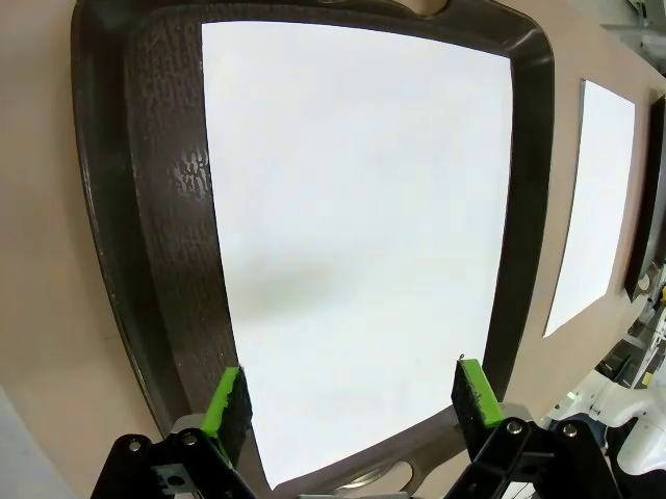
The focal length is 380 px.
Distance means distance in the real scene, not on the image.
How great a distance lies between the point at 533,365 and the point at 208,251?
0.423m

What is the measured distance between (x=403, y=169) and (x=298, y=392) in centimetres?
14.8

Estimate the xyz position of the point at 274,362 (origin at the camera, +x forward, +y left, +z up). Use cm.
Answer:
(20.6, 3.3, -6.1)

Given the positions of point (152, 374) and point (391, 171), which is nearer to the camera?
point (152, 374)

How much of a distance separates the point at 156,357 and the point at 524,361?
400mm

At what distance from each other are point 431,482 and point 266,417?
296 mm

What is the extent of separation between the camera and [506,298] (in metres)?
0.300

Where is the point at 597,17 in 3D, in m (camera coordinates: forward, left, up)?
(0.285, -0.301, 0.269)

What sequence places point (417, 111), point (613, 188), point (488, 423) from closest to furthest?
point (488, 423) → point (417, 111) → point (613, 188)

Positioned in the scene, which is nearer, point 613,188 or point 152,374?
point 152,374

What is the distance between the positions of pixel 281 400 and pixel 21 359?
0.153 m

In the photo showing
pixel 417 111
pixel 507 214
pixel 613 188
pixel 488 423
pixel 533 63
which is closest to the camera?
pixel 488 423

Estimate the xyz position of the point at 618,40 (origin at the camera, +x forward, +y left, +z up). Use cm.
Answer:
(32.3, -36.9, 27.7)

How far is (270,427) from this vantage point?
0.220 meters

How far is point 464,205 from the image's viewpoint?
24.5 centimetres

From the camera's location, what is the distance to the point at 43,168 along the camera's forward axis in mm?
123

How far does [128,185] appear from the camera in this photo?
0.470 ft

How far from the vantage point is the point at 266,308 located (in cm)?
19.3

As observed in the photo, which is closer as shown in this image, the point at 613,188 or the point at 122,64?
the point at 122,64

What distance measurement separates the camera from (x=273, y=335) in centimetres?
20.0

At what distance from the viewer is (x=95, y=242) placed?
13.3 centimetres

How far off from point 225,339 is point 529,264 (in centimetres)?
24.0

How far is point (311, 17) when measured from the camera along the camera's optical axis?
0.155 meters
